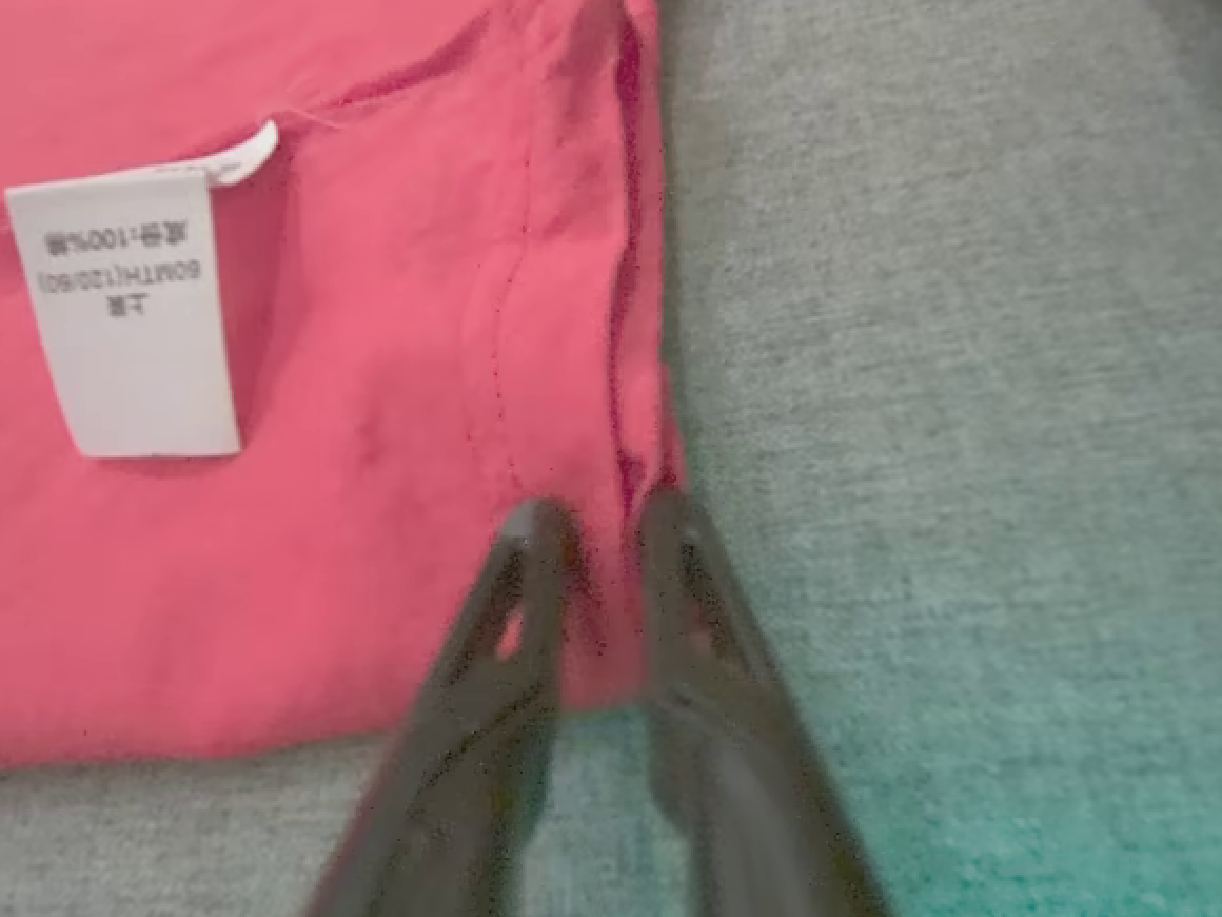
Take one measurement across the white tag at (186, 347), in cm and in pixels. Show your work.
Real size ≈ 3.5 cm
Edges: (142, 170), (214, 454)
Apparent size = √((214 − 142)² + (454 − 170)²) = 293 px
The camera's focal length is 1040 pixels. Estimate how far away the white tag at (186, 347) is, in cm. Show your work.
Depth = focal length × real size ÷ apparent size = 1040 × 3.5 ÷ 293 = 12.4 cm
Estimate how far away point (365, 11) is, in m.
0.184
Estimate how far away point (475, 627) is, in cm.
8.8
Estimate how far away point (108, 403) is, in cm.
12.9
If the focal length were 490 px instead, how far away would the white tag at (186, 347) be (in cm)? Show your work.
Depth = focal length × real size ÷ apparent size = 490 × 3.5 ÷ 293 = 5.9 cm
